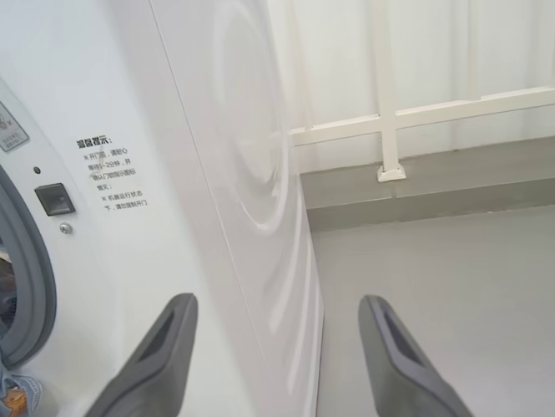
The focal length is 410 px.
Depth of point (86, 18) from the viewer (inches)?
8.5 in
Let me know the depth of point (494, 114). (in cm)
121.2 cm
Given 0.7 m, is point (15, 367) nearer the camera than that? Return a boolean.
true
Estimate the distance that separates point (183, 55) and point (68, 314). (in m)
0.231 m
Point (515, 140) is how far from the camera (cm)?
124.0 cm
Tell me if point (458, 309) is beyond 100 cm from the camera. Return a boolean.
false
